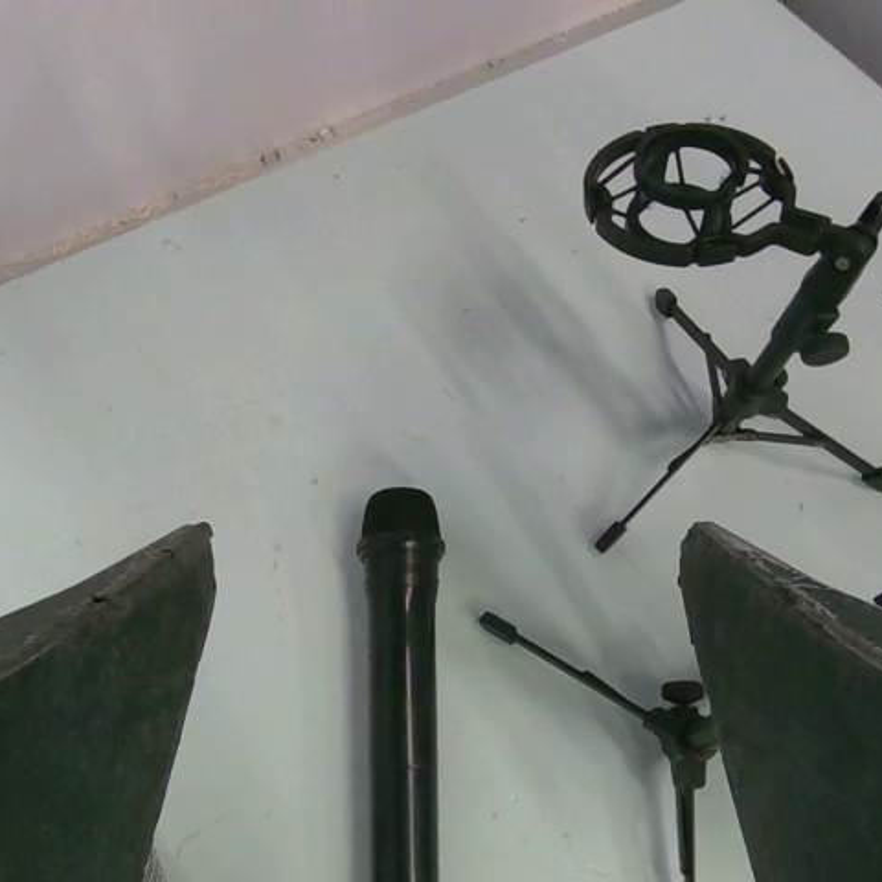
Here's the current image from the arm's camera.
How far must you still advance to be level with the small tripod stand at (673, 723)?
About 6.7 centimetres, forward only.
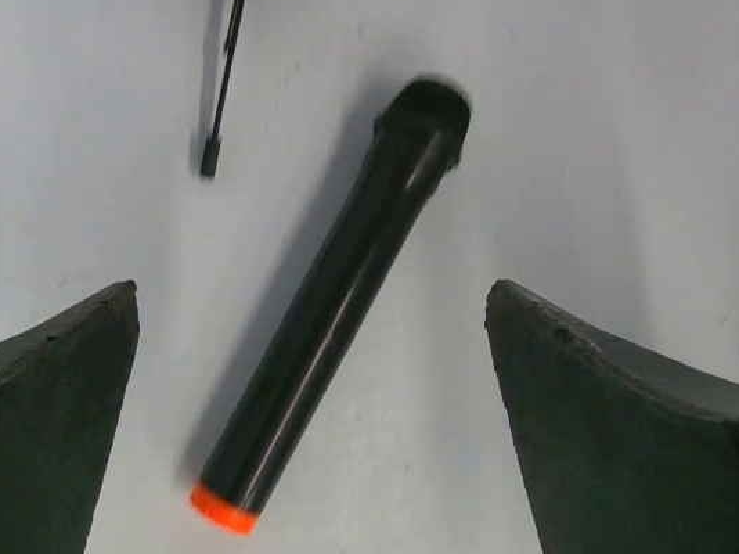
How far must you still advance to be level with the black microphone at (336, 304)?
About 7.2 centimetres, forward only.
